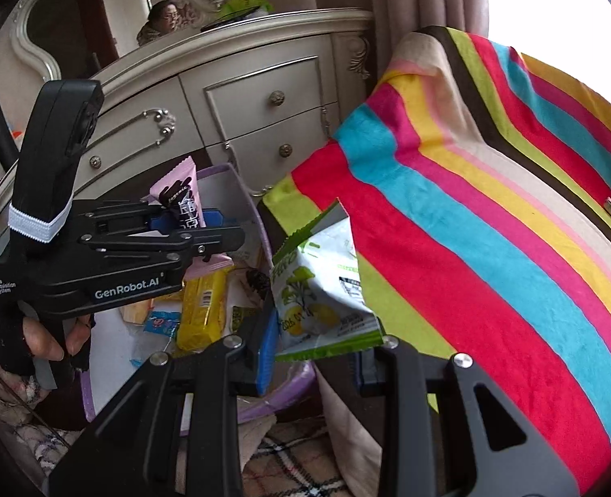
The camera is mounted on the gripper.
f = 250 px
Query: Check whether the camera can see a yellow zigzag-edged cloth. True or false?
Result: False
Query: If I'm looking through this camera, how far away is the spot at (x=445, y=151)? Use a full sentence.
Result: The distance from the camera to the spot at (x=445, y=151) is 29.6 cm.
Query: I want to know how far the green-and-white foil snack bag is from the camera. Use a full sentence.
Result: From the viewpoint of this photo, the green-and-white foil snack bag is 8.8 cm away.
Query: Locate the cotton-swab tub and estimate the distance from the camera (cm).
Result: I'd need a view that shows the cotton-swab tub, and this one doesn't.
Query: checking depth order, the spot at (x=240, y=288) or the spot at (x=325, y=104) nearer the camera? Use a full sentence.
Result: For the spot at (x=240, y=288) versus the spot at (x=325, y=104), closer to the camera is the spot at (x=240, y=288).
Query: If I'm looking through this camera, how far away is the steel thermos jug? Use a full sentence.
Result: There isn't a steel thermos jug in this view.
